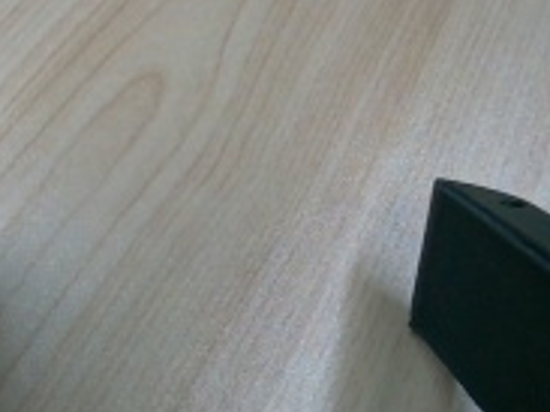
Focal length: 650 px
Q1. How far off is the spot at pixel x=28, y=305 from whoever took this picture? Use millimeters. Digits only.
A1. 96

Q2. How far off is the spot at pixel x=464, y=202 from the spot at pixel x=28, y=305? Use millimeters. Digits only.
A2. 63

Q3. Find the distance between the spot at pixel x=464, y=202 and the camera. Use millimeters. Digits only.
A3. 84

